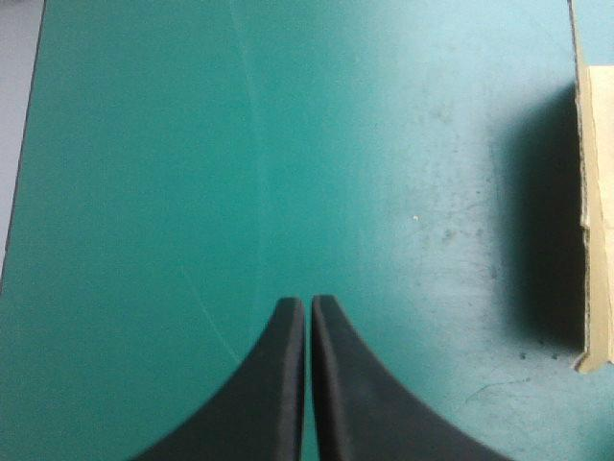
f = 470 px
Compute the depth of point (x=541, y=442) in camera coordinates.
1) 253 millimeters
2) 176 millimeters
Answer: 1
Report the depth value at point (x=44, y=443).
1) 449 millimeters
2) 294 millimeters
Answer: 2
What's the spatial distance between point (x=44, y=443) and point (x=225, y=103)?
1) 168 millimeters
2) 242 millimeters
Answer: 2
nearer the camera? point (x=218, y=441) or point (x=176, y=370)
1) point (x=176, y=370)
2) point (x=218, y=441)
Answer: 2
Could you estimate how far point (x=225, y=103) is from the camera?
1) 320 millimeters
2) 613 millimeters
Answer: 1
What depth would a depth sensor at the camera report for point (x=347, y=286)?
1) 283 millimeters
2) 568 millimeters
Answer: 1
